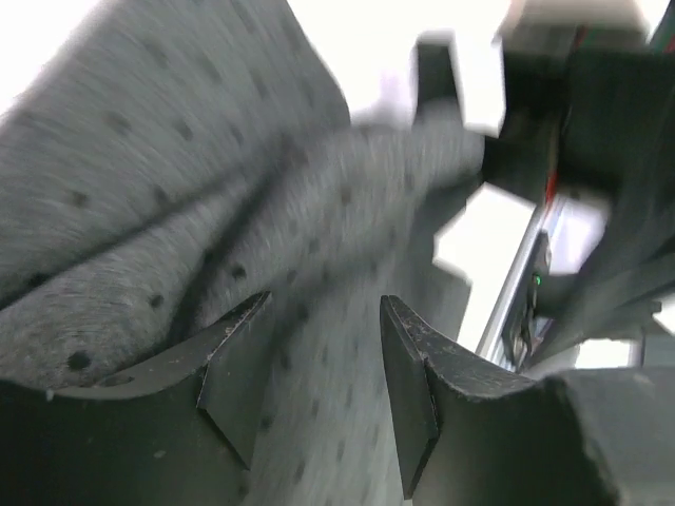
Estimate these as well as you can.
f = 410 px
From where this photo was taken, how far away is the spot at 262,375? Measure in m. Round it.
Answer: 0.14 meters
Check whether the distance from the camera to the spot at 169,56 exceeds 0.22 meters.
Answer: No
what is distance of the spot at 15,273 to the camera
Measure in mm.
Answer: 98 millimeters
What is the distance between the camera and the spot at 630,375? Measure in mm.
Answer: 34 millimeters
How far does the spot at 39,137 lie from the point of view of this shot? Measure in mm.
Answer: 101 millimeters
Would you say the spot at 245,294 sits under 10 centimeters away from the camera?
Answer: No
